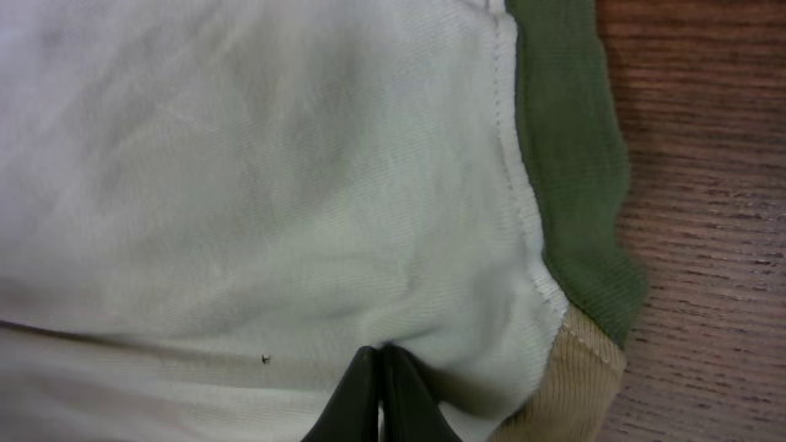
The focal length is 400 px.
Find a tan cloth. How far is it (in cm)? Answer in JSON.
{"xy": [560, 416], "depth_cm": 9.1}
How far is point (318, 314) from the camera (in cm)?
10.3
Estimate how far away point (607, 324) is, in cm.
8.6
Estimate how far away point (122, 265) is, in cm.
11.6
